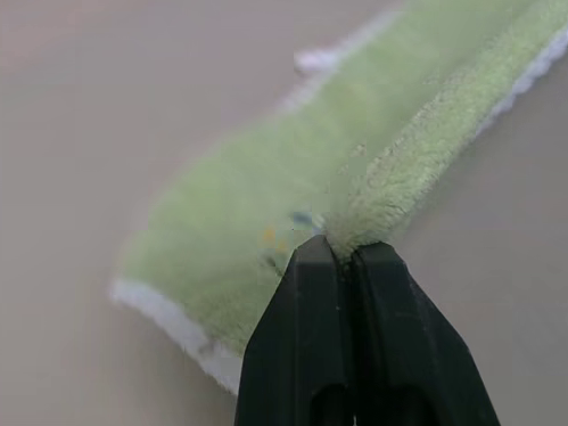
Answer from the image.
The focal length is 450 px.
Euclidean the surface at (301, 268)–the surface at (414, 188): 1.2in
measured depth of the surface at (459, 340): 2.6in
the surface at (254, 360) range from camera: 2.5in
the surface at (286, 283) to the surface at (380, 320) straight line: 0.7in
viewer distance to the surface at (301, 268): 3.0in
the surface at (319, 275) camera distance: 2.9in
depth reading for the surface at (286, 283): 2.9in
